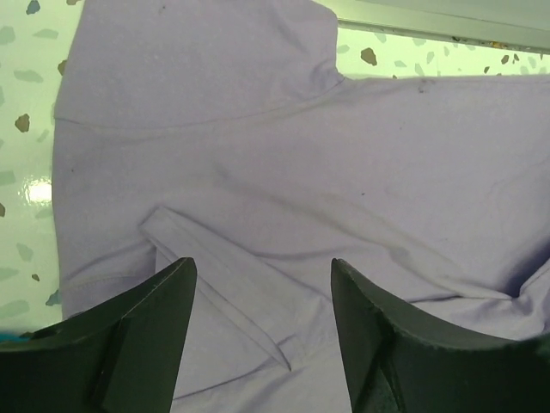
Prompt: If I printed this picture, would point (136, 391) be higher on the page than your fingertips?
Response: no

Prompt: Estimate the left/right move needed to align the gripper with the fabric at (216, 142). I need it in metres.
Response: left: 0.044m

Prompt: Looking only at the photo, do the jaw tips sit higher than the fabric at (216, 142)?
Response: no

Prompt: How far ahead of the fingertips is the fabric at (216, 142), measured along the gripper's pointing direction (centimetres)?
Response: 14.6cm

